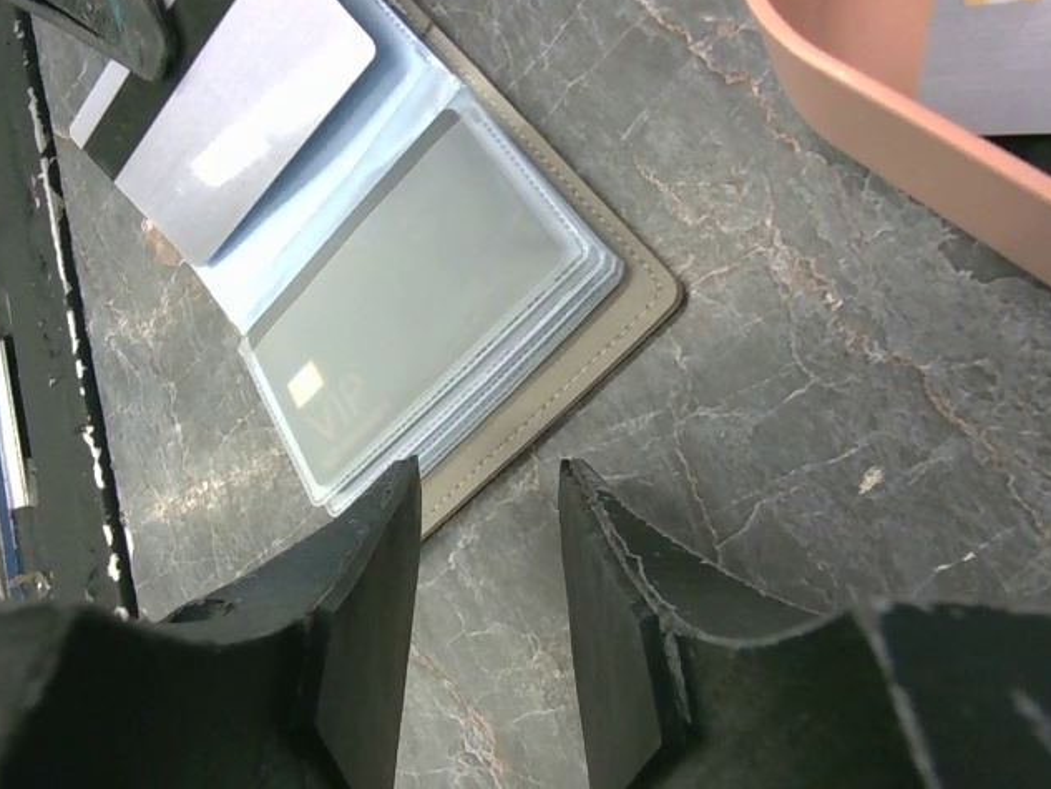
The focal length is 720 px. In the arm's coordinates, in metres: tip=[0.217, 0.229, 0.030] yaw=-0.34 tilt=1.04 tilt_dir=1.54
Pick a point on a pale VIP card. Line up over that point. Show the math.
Pale VIP card: at (386, 333)
Going straight down, the gripper lands at: (536, 470)
Gap right in the picture ≈ -0.033 m
Gap up in the picture ≈ 0.034 m
Picture right, in the arm's axes = (cos(yaw), sin(yaw)) = (cos(-0.34), sin(-0.34)) = (0.943, -0.333)
Picture up, in the arm's axes = (-sin(yaw), cos(yaw)) = (0.333, 0.943)
Move = gap right * picture right + gap up * picture up = -0.033 * (0.943, -0.333) + 0.034 * (0.333, 0.943) = (-0.020, 0.043) m
Target = tip + move = (0.217, 0.229) + (-0.020, 0.043) = (0.197, 0.272) m
Distance to move = sqrt((-0.020)^2 + 0.043^2) = 0.047 m
Lined up already (within 0.02 m)? 0.047 >= 0.02, so no
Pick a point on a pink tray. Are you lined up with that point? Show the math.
Pink tray: at (958, 176)
Going straight down, the gripper lands at: (536, 470)
Gap right in the picture ≈ 0.084 m
Gap up in the picture ≈ 0.045 m
Picture right, in the arm's axes = (cos(yaw), sin(yaw)) = (cos(-0.34), sin(-0.34)) = (0.943, -0.333)
Picture up, in the arm's axes = (-sin(yaw), cos(yaw)) = (0.333, 0.943)
Move = gap right * picture right + gap up * picture up = 0.084 * (0.943, -0.333) + 0.045 * (0.333, 0.943) = (0.094, 0.014) m
Target = tip + move = (0.217, 0.229) + (0.094, 0.014) = (0.311, 0.243) m
Distance to move = sqrt(0.094^2 + 0.014^2) = 0.095 m
Lined up (within 0.02 m)? 0.095 >= 0.02, so no
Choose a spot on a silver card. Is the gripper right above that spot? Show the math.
Silver card: at (244, 127)
Going straight down, the gripper lands at: (536, 470)
Gap right in the picture ≈ -0.072 m
Gap up in the picture ≈ 0.090 m
Picture right, in the arm's axes = (cos(yaw), sin(yaw)) = (cos(-0.34), sin(-0.34)) = (0.943, -0.333)
Picture up, in the arm's axes = (-sin(yaw), cos(yaw)) = (0.333, 0.943)
Move = gap right * picture right + gap up * picture up = -0.072 * (0.943, -0.333) + 0.090 * (0.333, 0.943) = (-0.038, 0.109) m
Target = tip + move = (0.217, 0.229) + (-0.038, 0.109) = (0.179, 0.338) m
Distance to move = sqrt((-0.038)^2 + 0.109^2) = 0.115 m
Lined up (within 0.02 m)? 0.115 >= 0.02, so no
